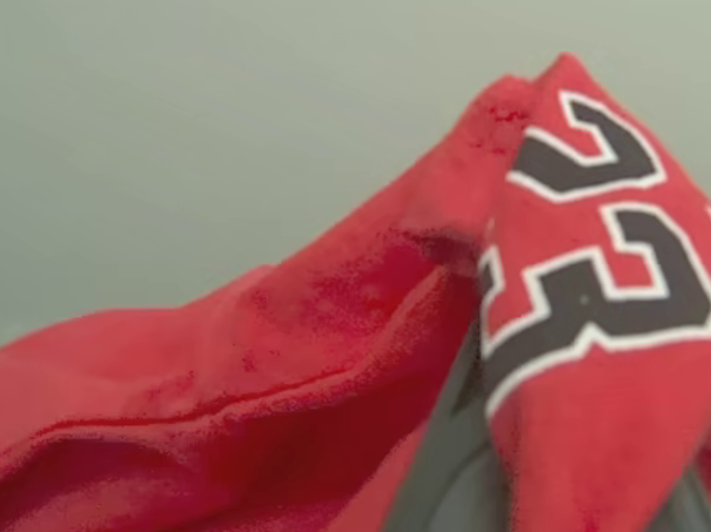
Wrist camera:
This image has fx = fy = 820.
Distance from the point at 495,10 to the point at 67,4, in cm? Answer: 29.9 cm
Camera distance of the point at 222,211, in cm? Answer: 66.5 cm
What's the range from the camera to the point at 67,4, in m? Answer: 0.543 m
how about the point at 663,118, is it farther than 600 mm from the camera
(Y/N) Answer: Y
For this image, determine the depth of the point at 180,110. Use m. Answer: 0.607 m
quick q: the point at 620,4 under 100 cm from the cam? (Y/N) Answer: Y
